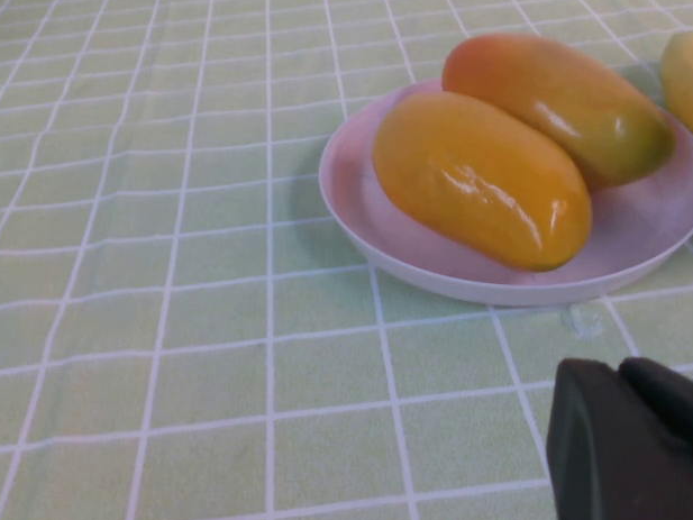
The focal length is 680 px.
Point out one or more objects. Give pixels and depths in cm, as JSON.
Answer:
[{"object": "pink plate", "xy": [362, 225], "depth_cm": 33.8}]

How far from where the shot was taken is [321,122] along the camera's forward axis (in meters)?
0.429

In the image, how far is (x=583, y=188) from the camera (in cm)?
28.6

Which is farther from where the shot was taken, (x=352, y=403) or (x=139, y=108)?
(x=139, y=108)

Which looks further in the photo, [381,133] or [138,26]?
[138,26]

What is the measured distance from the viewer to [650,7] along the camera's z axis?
1.687ft

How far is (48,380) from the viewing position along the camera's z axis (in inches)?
11.31

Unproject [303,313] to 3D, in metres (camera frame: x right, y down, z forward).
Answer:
(-0.019, 0.024, 0.303)

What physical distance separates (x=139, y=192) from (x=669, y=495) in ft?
1.172

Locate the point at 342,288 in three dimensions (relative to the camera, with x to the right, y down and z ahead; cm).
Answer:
(-0.2, 1.3, 31.3)

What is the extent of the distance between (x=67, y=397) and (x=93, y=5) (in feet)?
1.529

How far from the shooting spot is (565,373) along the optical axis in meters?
0.107

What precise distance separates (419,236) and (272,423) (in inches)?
4.85

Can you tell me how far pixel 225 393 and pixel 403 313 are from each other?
0.083 m

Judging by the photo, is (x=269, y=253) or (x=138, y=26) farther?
(x=138, y=26)

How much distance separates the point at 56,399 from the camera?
27.9cm

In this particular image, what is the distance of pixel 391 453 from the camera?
0.807 ft

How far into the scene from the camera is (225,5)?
1.953ft
